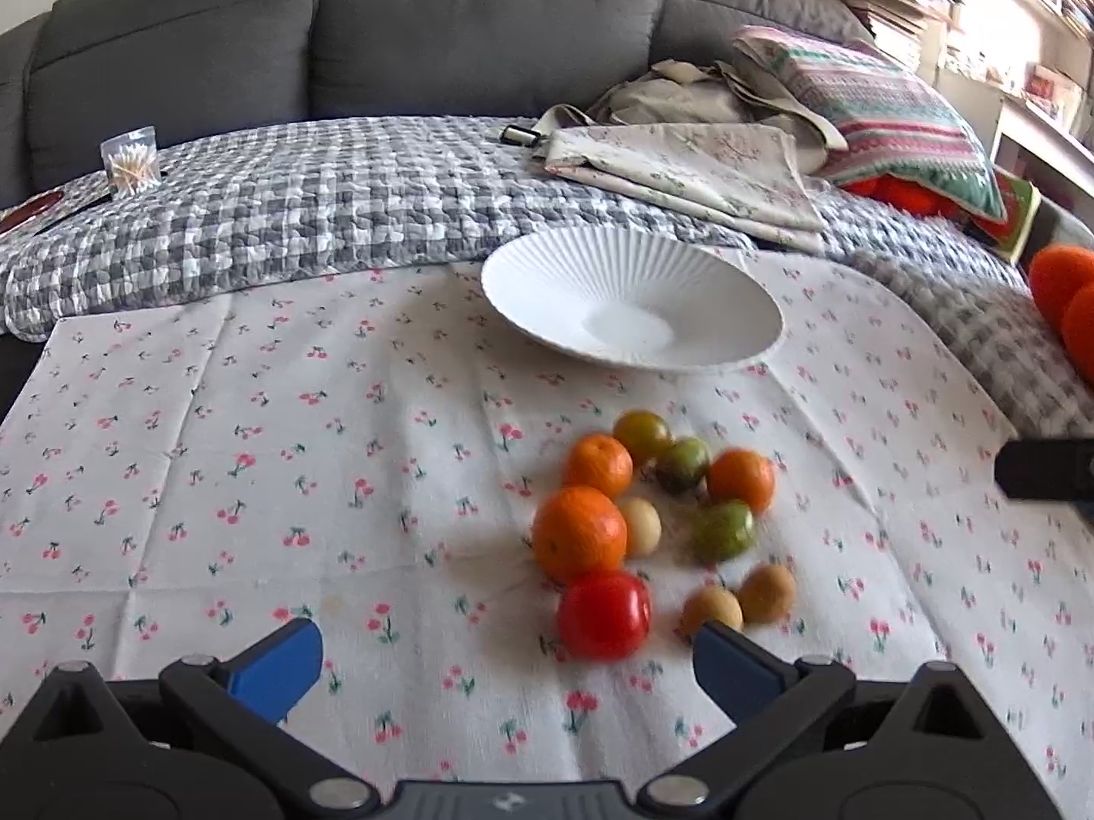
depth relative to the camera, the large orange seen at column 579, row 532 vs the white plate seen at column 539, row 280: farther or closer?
closer
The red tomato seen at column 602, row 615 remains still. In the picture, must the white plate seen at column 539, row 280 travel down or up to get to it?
down
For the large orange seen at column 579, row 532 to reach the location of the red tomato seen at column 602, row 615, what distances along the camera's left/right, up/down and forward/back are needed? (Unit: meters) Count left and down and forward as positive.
[-0.007, +0.031, -0.019]
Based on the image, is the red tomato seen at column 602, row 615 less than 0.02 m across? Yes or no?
No
